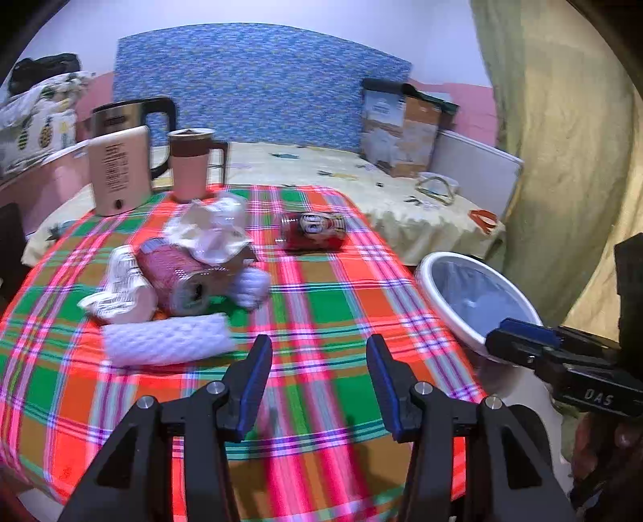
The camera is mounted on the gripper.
the red can at 304,231 width estimate: 50 mm.
the white quilted tissue at 175,339 distance from viewpoint: 156 mm.
the checked cloth camera range: 134 mm.
